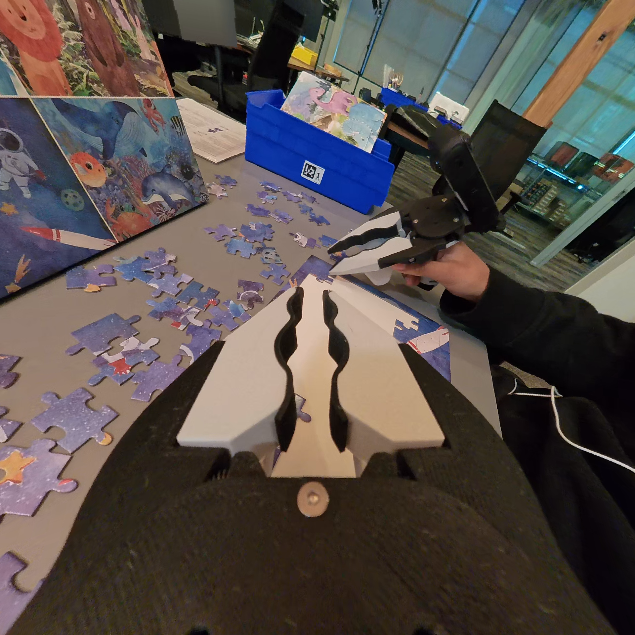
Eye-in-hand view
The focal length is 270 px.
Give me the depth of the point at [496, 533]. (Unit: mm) roughly 46 millimeters
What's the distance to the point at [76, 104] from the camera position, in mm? roughly 219 millimeters
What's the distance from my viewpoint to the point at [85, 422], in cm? roughly 16 centimeters
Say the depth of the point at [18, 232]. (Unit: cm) roughly 19 centimeters
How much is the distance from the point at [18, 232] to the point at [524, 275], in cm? roughly 380 centimeters
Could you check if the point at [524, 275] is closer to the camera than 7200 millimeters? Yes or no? yes
